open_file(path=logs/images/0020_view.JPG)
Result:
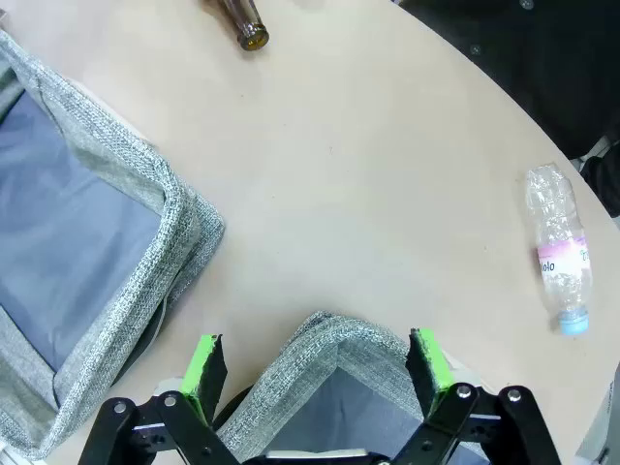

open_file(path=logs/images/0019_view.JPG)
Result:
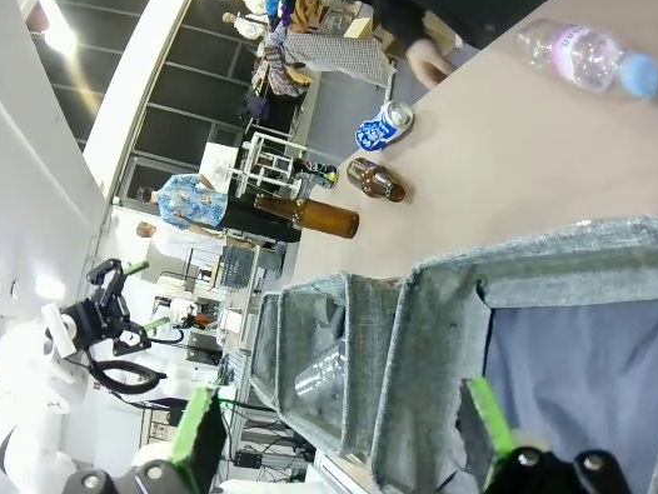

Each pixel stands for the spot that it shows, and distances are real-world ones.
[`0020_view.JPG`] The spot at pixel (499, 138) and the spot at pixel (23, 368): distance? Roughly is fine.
50 centimeters
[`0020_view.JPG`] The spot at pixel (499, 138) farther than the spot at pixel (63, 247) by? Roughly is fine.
8 centimeters
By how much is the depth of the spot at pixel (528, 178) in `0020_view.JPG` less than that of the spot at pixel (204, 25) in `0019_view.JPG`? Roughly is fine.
593 centimeters
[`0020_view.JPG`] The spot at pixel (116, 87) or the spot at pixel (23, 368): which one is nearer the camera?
the spot at pixel (23, 368)
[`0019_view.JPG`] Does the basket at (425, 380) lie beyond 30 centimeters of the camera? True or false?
true
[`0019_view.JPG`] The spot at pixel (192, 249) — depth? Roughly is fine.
513 centimeters
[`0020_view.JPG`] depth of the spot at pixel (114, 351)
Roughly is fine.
16 centimeters
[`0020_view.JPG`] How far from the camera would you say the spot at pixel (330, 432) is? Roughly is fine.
25 centimeters
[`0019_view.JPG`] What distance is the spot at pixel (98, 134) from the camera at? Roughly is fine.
538 centimeters
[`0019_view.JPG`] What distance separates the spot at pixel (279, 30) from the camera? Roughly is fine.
256 centimeters
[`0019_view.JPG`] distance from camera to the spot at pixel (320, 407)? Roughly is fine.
73 centimeters
